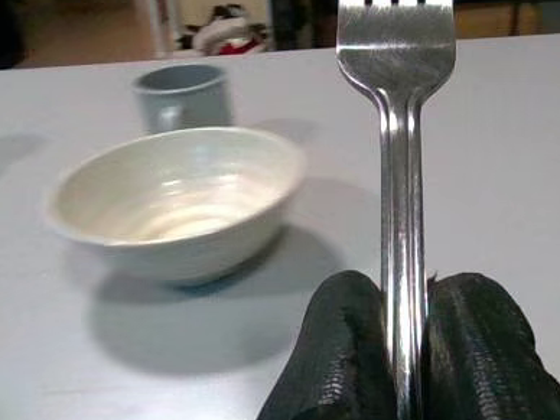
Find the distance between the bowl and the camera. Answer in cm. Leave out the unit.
39.8

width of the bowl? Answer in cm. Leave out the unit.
14.0

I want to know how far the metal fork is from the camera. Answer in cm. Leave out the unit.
11.8

